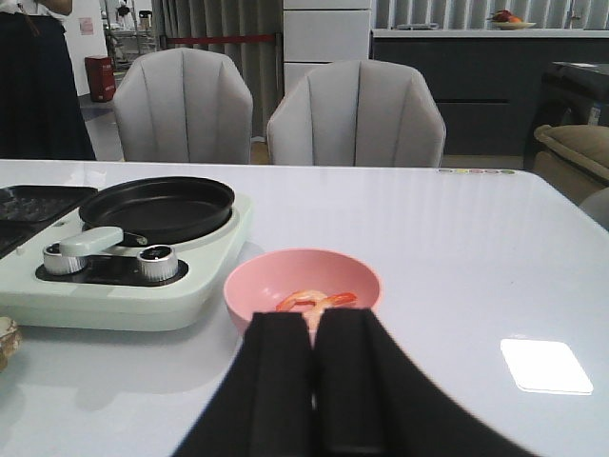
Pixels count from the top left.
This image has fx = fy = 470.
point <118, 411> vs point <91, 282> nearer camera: Point <118, 411>
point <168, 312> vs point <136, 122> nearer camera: Point <168, 312>
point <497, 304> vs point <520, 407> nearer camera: Point <520, 407>
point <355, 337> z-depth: 0.101 m
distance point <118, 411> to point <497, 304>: 0.359 m
